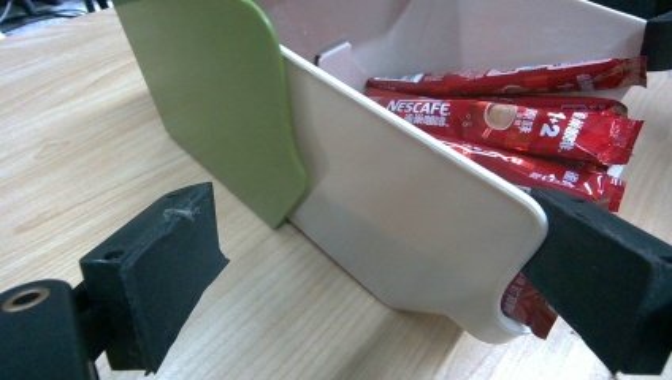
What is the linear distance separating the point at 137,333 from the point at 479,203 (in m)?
0.075

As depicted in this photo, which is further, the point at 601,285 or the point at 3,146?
the point at 3,146

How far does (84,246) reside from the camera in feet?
0.628

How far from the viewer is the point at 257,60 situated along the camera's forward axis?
11.6 cm

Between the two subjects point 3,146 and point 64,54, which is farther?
point 64,54

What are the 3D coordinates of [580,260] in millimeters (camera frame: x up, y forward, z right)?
(-14, 68, 48)

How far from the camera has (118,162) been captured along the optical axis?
23.2 cm

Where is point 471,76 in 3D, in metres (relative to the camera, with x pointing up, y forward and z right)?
(0.057, 0.173, 0.068)

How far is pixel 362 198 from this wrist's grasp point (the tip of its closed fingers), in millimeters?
9

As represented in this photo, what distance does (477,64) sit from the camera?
0.651 ft

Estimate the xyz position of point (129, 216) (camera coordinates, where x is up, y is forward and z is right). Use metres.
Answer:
(-0.015, 0.205, -0.124)

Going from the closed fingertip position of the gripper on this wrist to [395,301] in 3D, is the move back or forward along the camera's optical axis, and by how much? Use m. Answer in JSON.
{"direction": "forward", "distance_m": 0.050}

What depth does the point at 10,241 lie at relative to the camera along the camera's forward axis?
191 mm

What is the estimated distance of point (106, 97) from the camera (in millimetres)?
275

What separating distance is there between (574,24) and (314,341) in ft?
0.632

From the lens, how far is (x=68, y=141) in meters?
0.242

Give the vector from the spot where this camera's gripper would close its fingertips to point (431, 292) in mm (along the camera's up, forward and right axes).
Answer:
(-30, 13, 26)

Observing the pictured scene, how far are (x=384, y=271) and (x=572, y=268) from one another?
8.8 centimetres

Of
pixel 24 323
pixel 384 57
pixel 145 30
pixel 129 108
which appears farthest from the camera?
pixel 129 108

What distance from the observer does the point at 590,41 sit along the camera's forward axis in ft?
0.516

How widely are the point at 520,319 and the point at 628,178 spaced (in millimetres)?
200

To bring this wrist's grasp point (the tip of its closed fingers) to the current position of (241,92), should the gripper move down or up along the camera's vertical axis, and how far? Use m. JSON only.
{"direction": "up", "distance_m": 0.046}

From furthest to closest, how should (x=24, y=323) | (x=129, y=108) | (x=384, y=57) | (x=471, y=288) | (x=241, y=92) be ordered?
(x=129, y=108) > (x=384, y=57) > (x=241, y=92) > (x=471, y=288) > (x=24, y=323)

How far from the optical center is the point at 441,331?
0.168 m

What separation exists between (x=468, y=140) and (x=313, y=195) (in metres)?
0.074

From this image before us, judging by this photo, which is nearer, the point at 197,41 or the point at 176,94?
the point at 197,41
